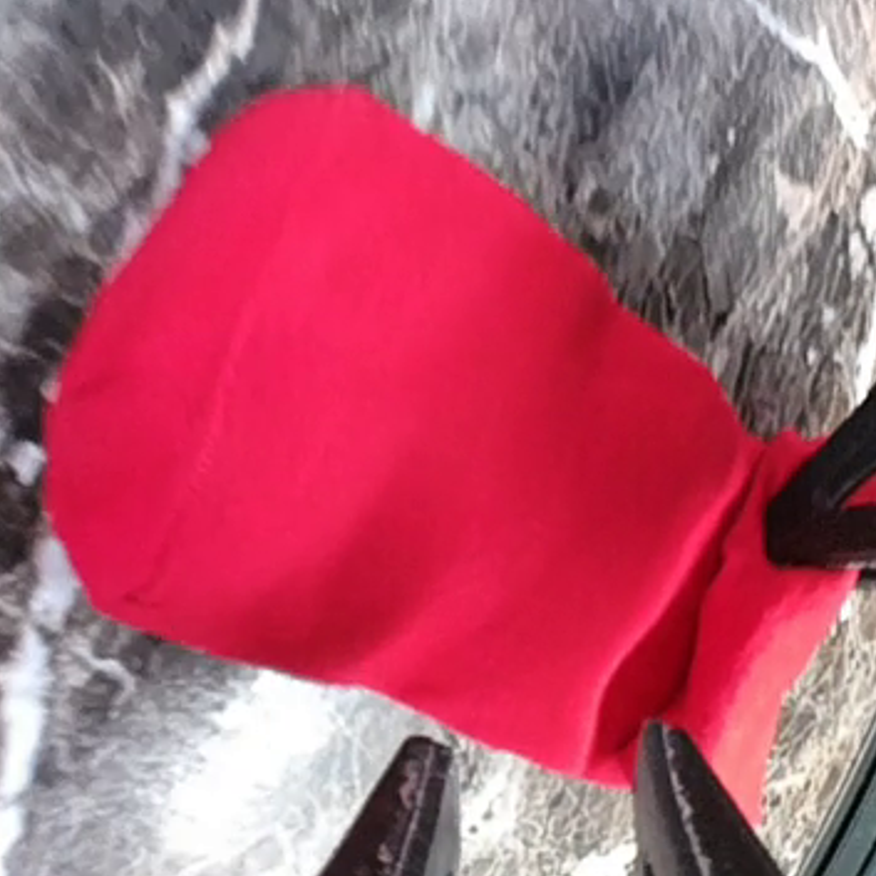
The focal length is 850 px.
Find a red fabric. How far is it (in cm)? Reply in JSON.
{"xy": [375, 447], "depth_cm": 11.7}
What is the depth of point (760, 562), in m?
0.162
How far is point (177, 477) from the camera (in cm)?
10.0
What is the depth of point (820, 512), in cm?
15.7
